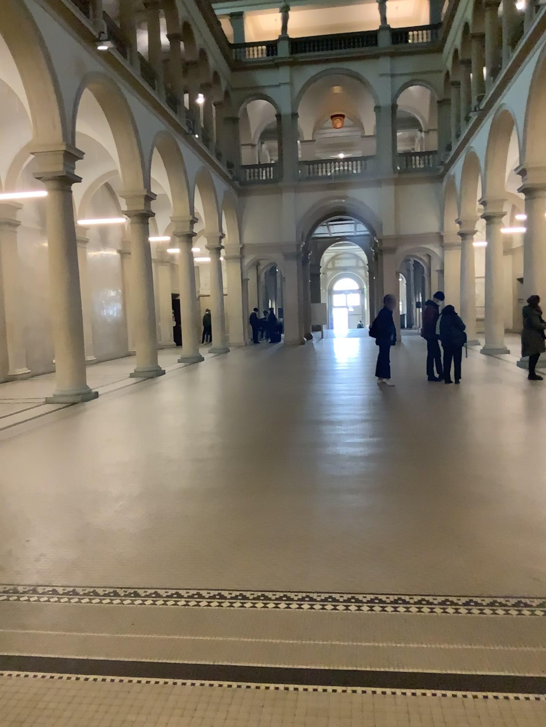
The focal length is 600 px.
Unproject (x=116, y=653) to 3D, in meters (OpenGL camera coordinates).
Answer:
(-0.73, -1.39, -2.82)

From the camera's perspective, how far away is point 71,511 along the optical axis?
470 centimetres

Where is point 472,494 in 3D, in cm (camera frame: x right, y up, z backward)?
(159, -110, -478)

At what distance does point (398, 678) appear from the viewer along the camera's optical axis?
2.53 m

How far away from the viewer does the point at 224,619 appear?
3.08 meters

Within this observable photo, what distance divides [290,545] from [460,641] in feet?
4.67

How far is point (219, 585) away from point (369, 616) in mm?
907

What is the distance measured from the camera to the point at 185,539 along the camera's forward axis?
415 centimetres

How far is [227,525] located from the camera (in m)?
4.38

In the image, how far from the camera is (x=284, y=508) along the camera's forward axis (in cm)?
468

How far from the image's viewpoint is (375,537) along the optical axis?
407 cm

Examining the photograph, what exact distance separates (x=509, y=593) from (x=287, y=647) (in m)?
1.28

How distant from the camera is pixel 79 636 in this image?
296 cm

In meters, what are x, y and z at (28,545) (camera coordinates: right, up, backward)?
(-1.66, -1.30, -4.11)

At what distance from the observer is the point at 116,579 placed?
140 inches
